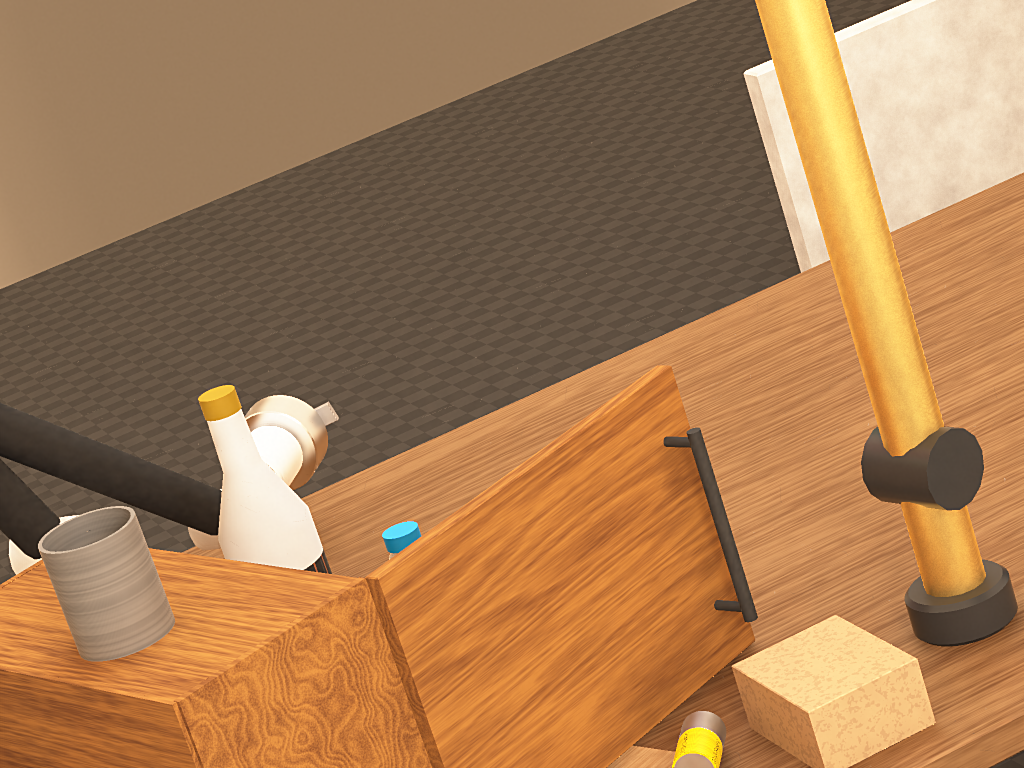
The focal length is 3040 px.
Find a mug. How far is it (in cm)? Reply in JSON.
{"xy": [106, 583], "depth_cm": 207.4}
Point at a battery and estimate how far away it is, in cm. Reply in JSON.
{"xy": [700, 741], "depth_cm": 218.4}
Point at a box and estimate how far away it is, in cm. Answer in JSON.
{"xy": [833, 694], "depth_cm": 214.1}
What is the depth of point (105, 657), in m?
2.09
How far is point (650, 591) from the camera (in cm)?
228.9
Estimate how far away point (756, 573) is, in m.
2.51
